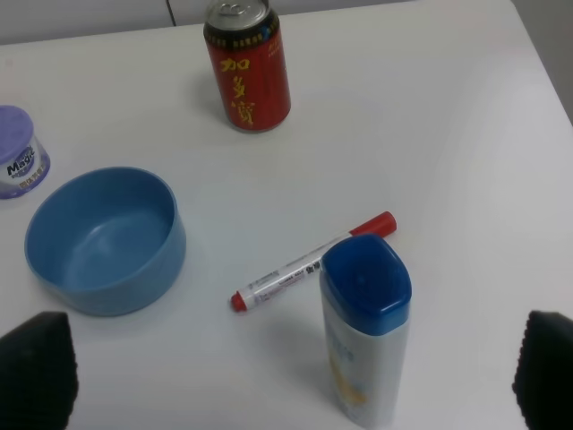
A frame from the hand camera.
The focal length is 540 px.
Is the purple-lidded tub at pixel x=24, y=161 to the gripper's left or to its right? The purple-lidded tub? left.
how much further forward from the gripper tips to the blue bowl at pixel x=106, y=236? 30.7 centimetres from the fingertips.
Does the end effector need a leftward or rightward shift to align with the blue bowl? Left.
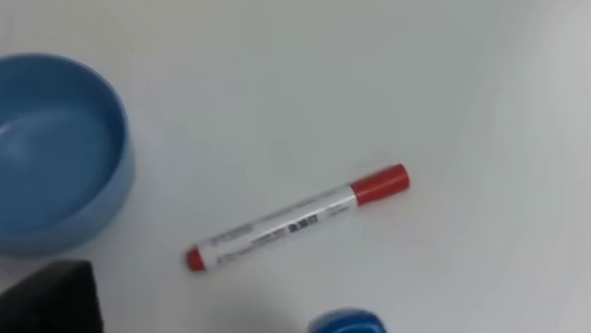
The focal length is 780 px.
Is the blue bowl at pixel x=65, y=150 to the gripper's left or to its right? The blue bowl? left.
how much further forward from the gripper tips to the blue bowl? 33.4 centimetres from the fingertips.
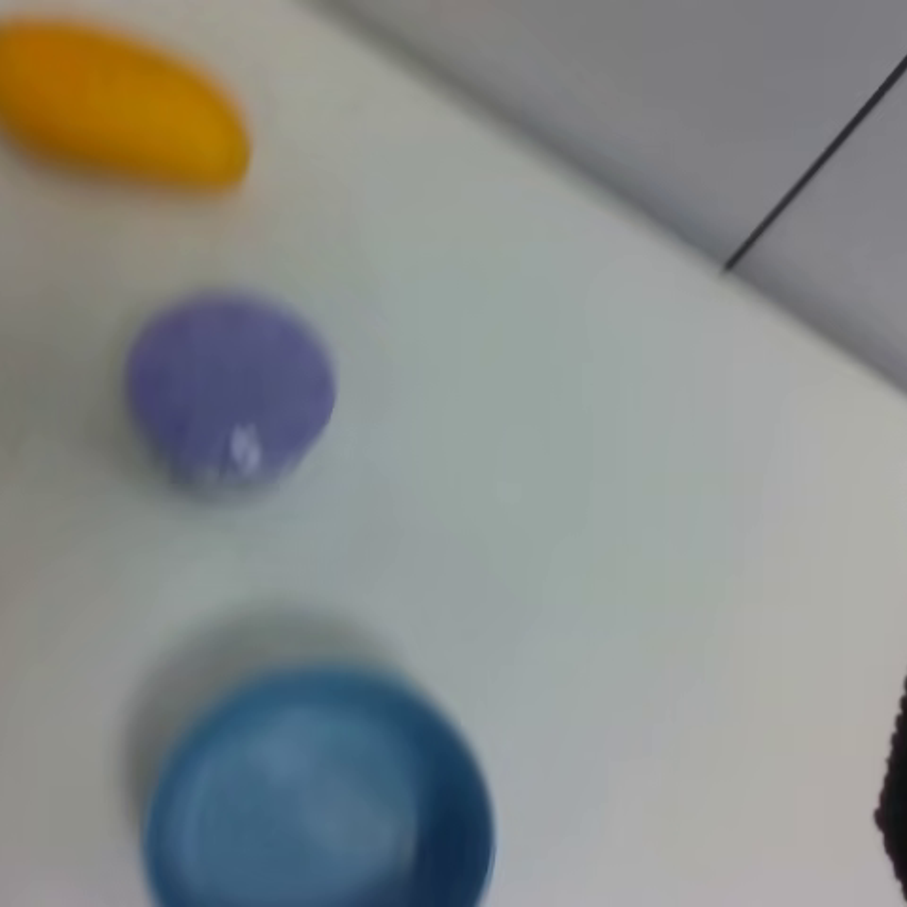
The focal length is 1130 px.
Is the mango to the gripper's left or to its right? The mango? left.
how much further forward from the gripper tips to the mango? 36.2 centimetres from the fingertips.
